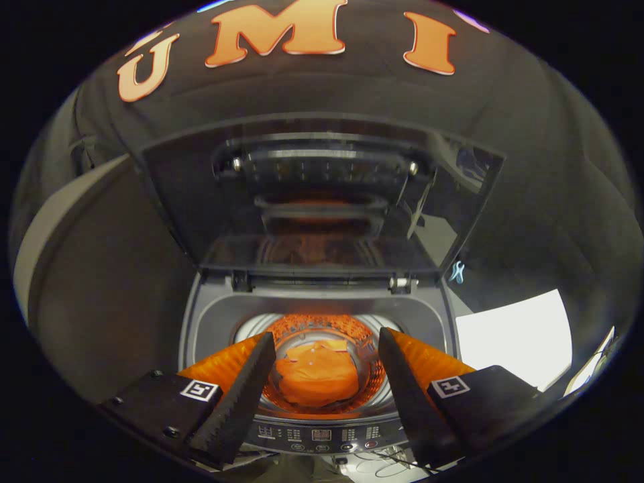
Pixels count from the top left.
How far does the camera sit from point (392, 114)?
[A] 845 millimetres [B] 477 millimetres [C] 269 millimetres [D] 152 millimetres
[B] 477 millimetres
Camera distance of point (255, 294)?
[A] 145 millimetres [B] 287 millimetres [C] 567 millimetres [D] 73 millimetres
[B] 287 millimetres
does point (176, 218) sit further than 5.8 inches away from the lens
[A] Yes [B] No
[A] Yes
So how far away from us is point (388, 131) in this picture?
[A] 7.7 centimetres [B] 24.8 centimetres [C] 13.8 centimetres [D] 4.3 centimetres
[C] 13.8 centimetres
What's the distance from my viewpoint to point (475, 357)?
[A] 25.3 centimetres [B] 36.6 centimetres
[A] 25.3 centimetres
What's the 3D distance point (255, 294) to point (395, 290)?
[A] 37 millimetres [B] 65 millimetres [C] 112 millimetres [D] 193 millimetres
[D] 193 millimetres
